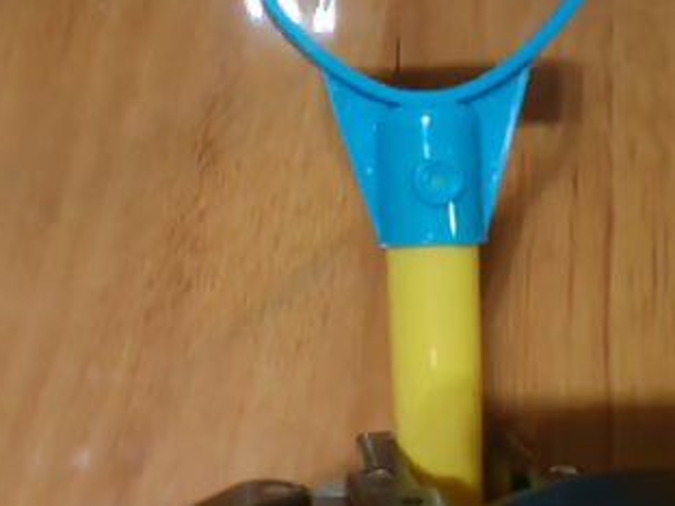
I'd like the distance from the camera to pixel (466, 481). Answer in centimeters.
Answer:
Roughly 17.0 cm
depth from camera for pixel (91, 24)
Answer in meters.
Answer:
Roughly 0.355 m
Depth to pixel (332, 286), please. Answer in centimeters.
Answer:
Roughly 32.6 cm
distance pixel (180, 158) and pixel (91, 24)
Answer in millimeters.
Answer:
Roughly 64 mm
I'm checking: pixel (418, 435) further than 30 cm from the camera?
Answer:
No
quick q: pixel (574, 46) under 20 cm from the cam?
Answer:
No
